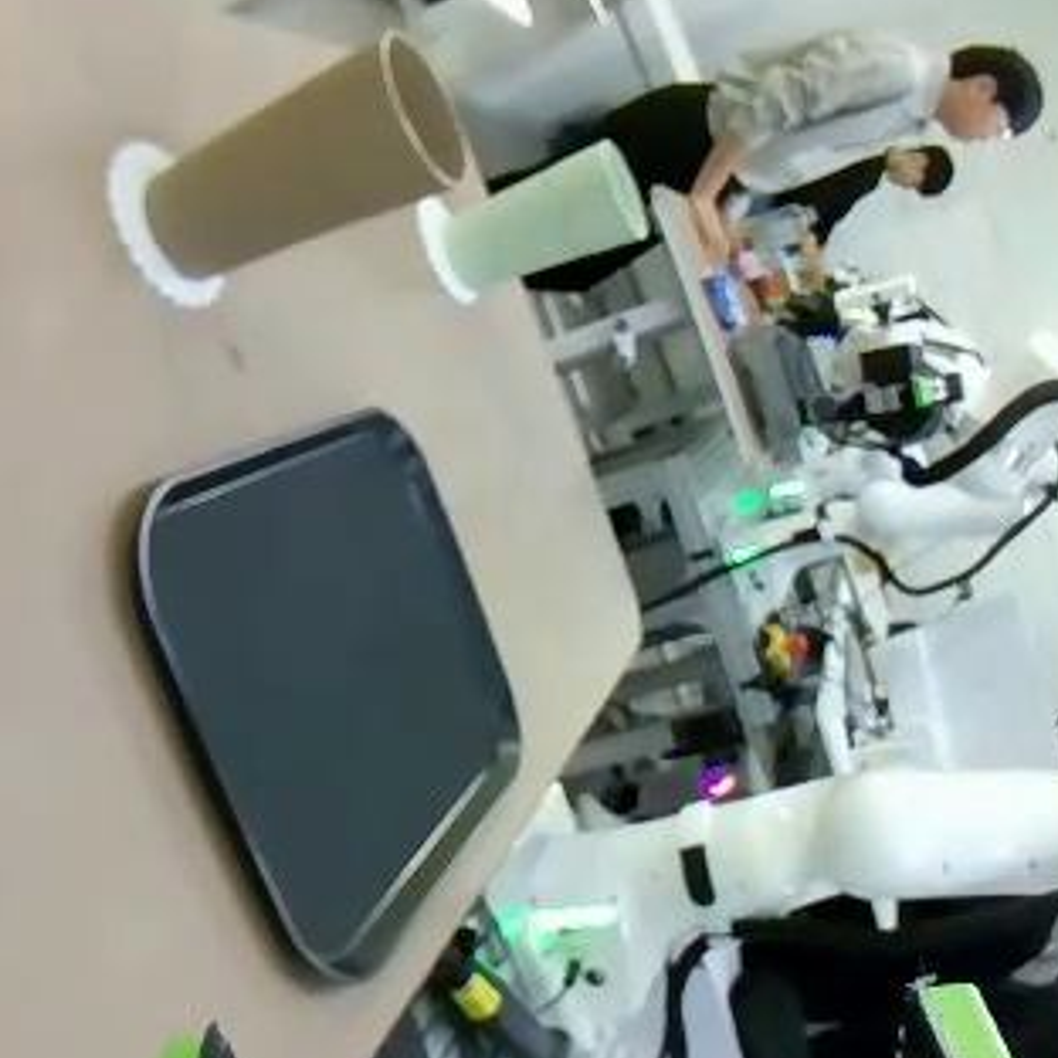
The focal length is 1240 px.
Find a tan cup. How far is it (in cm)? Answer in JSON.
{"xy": [361, 144], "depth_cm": 56.2}
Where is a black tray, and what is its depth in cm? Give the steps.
Pixel: (310, 601)
Opposite edges: (249, 455), (420, 898)
Size in the image = √((420 − 249)² + (898 − 455)²) = 475 px
True size ≈ 26.0 cm
Distance from the camera = focal length × true size / size in the image = 1240 × 26.0 / 475 = 67.9 cm
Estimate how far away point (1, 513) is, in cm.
46.8
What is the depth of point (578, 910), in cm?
107.8
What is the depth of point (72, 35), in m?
0.590
